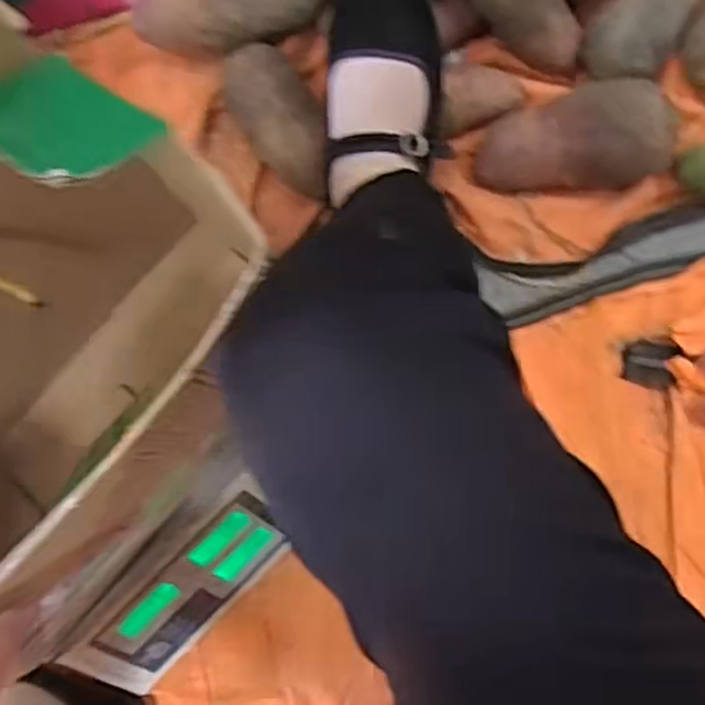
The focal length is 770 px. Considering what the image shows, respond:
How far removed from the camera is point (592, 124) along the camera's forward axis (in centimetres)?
64.7

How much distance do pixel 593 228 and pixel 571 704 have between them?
46.3 cm

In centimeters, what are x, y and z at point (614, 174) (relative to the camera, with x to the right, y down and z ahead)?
(22.3, -15.1, 65.8)

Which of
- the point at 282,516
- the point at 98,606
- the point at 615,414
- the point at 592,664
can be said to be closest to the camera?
the point at 282,516

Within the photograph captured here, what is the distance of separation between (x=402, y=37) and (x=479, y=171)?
5.18 inches

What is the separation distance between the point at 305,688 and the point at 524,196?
1.563 ft

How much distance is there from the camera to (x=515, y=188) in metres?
0.682

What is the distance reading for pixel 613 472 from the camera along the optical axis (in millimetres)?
676

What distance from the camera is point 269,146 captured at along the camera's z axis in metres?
0.686

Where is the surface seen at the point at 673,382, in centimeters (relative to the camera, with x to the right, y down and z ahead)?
(28.3, 2.7, 66.7)

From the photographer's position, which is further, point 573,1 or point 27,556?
point 573,1

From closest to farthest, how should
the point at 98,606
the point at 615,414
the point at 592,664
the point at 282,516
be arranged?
the point at 282,516 → the point at 592,664 → the point at 98,606 → the point at 615,414

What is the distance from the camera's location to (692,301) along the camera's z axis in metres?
0.681

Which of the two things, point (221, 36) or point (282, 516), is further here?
point (221, 36)

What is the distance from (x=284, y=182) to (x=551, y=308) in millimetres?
263

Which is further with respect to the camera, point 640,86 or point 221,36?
point 221,36

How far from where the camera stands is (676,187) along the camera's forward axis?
0.685 meters

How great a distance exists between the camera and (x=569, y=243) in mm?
692

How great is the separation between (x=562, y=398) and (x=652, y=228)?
18.0 cm

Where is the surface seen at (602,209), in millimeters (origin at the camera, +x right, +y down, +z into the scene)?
(225, -128, 694)

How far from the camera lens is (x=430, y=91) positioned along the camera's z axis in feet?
2.041

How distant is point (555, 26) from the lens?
2.234 ft

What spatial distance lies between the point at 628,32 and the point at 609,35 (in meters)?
0.017
